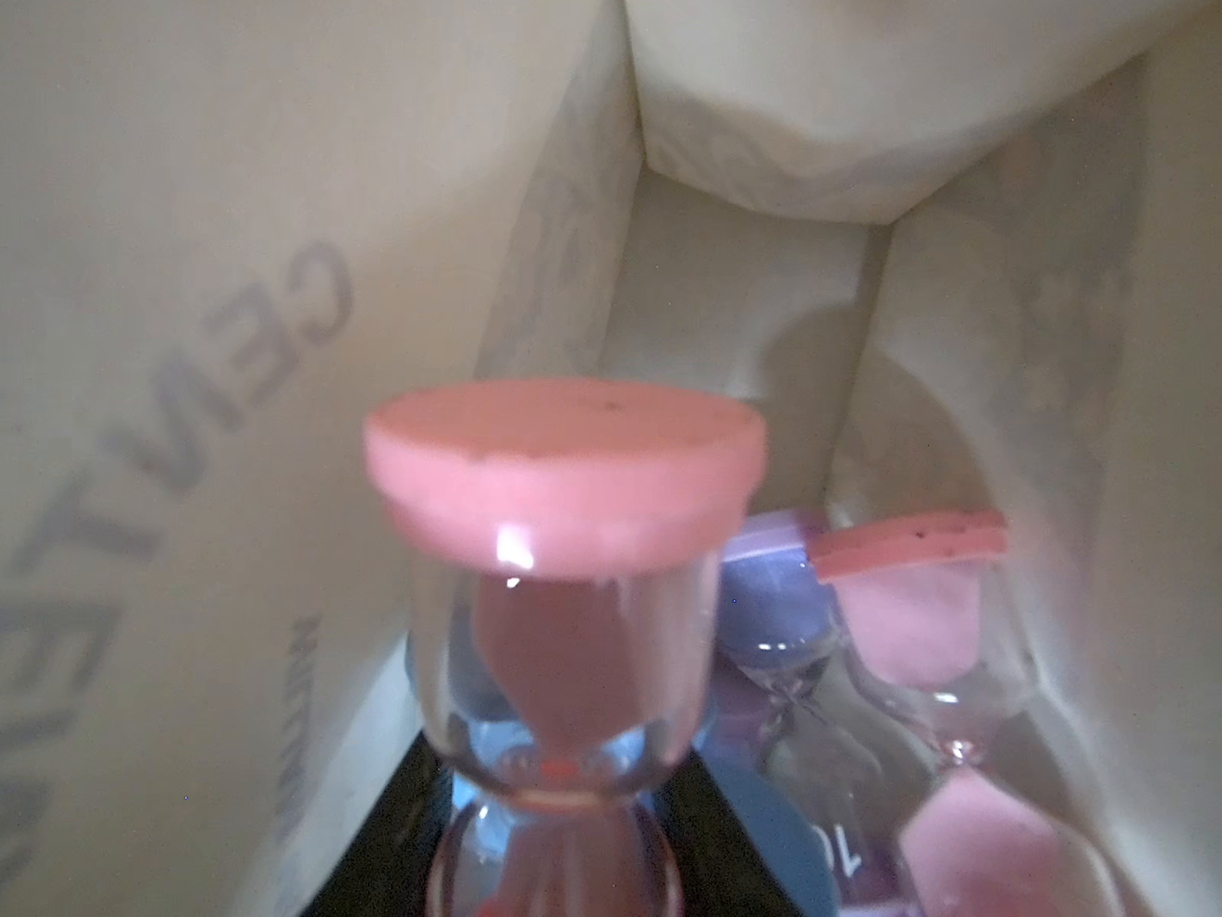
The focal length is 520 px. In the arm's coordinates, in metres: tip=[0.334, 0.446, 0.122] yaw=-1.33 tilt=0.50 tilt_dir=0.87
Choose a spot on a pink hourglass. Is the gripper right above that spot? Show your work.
Pink hourglass: at (940, 661)
Where the gripper would land: (568, 751)
Gap right in the picture: about 0.073 m
Gap up in the picture: about 0.006 m
Picture right, in the arm's axes = (cos(yaw), sin(yaw)) = (cos(-1.33), sin(-1.33)) = (0.238, -0.971)
Picture up, in the arm's axes = (-sin(yaw), cos(yaw)) = (0.971, 0.238)
Move = gap right * picture right + gap up * picture up = 0.073 * (0.238, -0.971) + 0.006 * (0.971, 0.238) = (0.023, -0.069) m
Goal = tip + move = (0.334, 0.446) + (0.023, -0.069) = (0.357, 0.377) m
Distance to move = sqrt(0.023^2 + (-0.069)^2) = 0.073 m
Lined up (within 0.02 m)? 0.073 >= 0.02, so no
